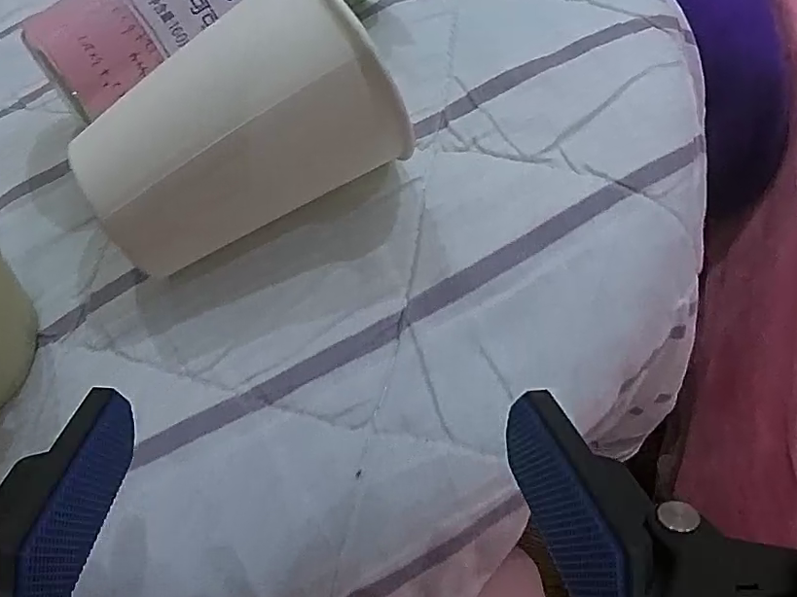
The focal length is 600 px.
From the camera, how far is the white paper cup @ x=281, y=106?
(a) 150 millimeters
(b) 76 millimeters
a

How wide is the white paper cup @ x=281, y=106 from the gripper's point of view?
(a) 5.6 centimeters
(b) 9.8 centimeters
a

